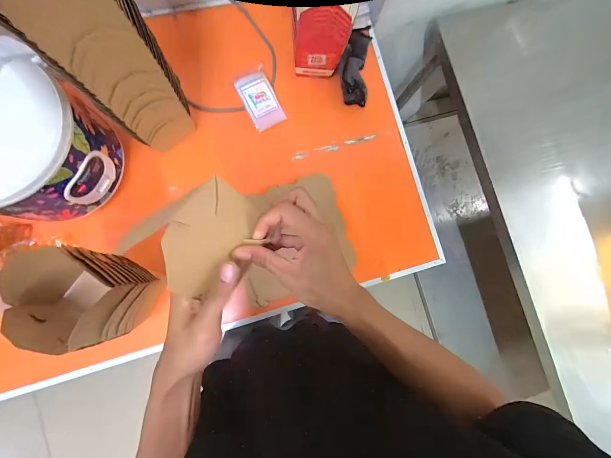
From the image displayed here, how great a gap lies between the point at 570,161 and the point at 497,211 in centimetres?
26.4

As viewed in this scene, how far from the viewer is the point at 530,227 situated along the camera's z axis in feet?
2.890

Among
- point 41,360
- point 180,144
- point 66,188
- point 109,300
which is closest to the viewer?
point 109,300

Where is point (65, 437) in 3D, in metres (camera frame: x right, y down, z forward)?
(-1.102, 0.957, 1.320)

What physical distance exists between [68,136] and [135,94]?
0.124 meters

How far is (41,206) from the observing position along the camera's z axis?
1.583 ft

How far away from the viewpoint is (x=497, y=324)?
4.645 ft

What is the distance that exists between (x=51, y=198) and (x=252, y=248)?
409mm

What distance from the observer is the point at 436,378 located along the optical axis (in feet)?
1.102

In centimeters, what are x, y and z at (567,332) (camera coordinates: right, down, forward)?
(69.8, 27.8, 77.0)

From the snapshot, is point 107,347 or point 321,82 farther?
point 107,347

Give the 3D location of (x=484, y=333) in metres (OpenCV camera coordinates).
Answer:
(0.845, 0.493, 1.361)

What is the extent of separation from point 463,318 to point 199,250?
146.1cm

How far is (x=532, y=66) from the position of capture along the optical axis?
2.856 ft

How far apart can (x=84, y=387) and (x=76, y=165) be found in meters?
1.435

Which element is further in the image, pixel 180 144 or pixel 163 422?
pixel 180 144

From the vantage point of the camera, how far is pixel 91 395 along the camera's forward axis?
1410 millimetres

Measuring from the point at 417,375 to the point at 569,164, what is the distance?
78.3 cm

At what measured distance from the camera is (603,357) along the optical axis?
27.73 inches

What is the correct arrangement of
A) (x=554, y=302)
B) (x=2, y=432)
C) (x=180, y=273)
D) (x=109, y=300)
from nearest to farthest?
(x=180, y=273) → (x=109, y=300) → (x=554, y=302) → (x=2, y=432)

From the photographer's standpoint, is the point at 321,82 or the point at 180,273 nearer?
the point at 180,273

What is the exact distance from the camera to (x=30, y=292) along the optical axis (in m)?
0.408

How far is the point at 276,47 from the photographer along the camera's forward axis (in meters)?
0.689
